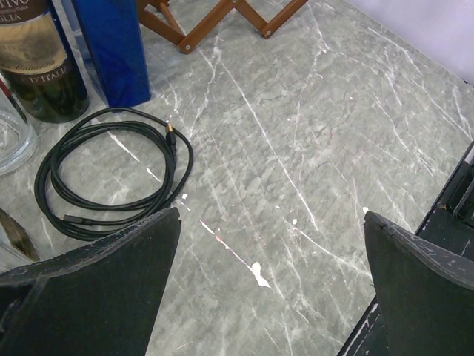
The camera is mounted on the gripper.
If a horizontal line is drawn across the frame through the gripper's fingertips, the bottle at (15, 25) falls above it.
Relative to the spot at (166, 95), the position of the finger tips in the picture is lower.
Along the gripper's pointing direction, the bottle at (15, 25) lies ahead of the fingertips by 8.4 in.
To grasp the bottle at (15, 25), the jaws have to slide left.
